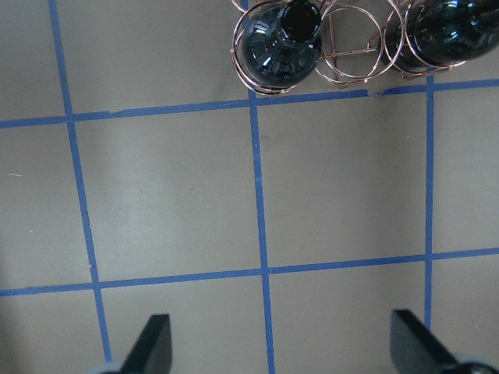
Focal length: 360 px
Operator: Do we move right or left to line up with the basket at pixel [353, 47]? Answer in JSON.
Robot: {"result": "right"}
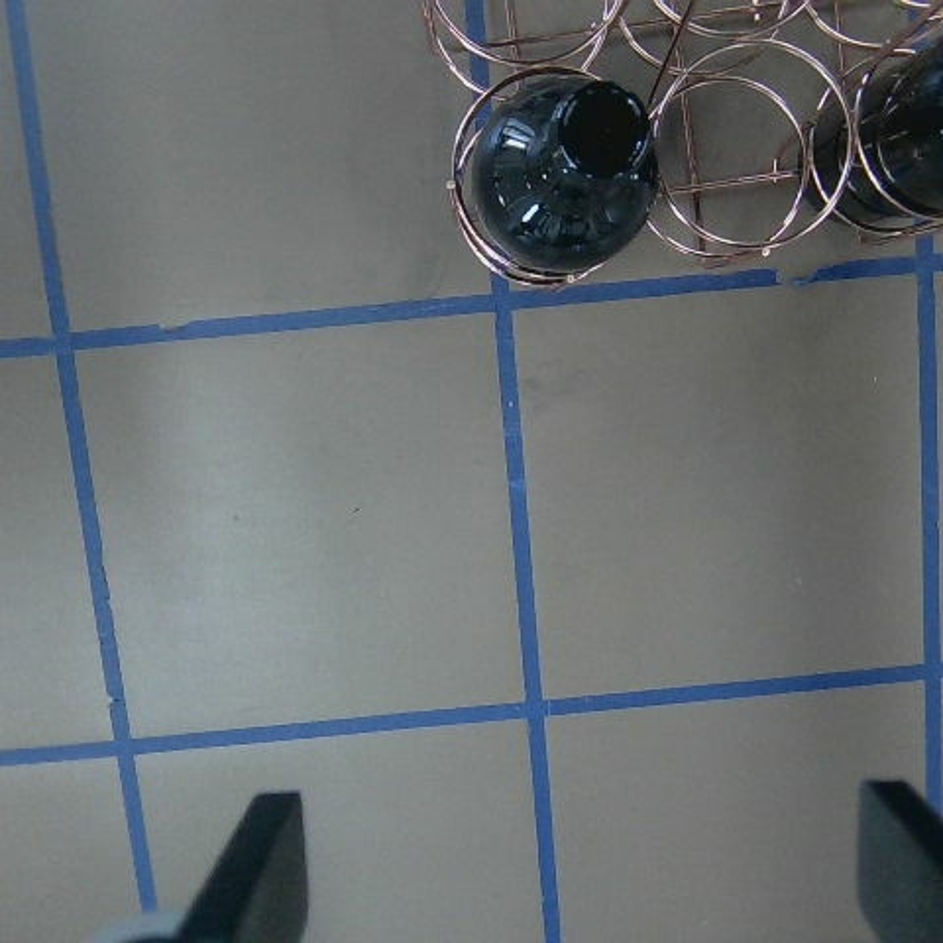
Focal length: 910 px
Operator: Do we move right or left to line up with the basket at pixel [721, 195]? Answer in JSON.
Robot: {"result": "right"}
